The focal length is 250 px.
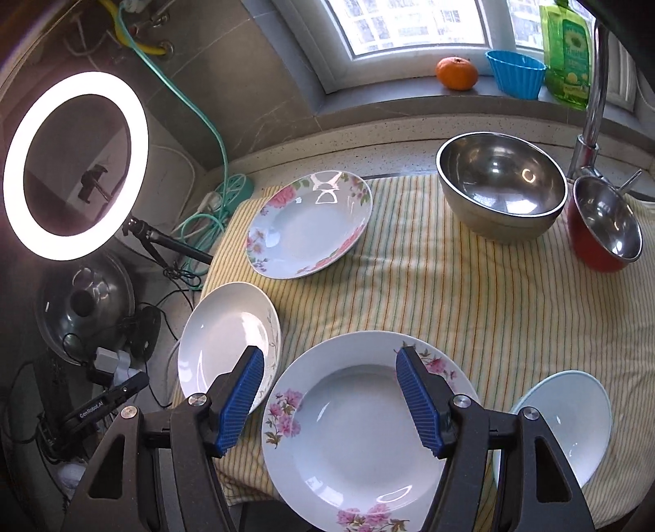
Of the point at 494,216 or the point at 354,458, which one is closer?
the point at 494,216

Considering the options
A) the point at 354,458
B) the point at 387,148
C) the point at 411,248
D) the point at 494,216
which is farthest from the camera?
the point at 387,148

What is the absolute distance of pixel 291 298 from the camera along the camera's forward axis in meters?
0.30

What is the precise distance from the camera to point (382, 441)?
192mm

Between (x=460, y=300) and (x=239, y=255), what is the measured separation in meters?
0.32

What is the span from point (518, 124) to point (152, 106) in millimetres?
763

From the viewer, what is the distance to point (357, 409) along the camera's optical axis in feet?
0.69

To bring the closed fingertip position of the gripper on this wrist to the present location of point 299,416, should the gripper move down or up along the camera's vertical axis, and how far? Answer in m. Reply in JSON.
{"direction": "down", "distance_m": 0.093}

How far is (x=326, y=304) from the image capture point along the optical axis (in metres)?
0.28

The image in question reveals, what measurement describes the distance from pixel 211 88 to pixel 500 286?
57.9cm

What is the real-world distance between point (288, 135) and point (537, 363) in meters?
0.56

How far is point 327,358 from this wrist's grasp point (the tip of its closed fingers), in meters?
0.11

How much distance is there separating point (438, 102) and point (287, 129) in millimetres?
299

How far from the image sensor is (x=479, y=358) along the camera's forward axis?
0.638 feet

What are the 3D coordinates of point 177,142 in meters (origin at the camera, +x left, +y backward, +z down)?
(0.388, -0.486, -0.362)

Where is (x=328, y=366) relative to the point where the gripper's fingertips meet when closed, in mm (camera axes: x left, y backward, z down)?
(2, -98, 40)

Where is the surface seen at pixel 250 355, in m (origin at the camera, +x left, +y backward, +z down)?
(0.035, -0.104, 0.032)

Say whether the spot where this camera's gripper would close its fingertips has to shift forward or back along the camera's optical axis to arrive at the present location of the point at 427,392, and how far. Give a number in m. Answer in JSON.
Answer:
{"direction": "back", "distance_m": 0.051}

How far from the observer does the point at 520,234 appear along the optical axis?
178 millimetres

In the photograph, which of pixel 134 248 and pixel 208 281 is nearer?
pixel 208 281

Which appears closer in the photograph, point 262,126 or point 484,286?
point 484,286

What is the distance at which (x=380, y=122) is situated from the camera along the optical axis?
38.1cm

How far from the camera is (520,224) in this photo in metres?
0.16

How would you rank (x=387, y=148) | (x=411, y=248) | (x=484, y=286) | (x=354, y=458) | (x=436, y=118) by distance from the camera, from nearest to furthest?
(x=354, y=458) → (x=484, y=286) → (x=411, y=248) → (x=436, y=118) → (x=387, y=148)

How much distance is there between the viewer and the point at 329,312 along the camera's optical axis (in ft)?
0.90

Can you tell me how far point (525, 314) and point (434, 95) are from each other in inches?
14.45

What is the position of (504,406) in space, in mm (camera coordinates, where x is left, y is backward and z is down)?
(-156, -165, 110)
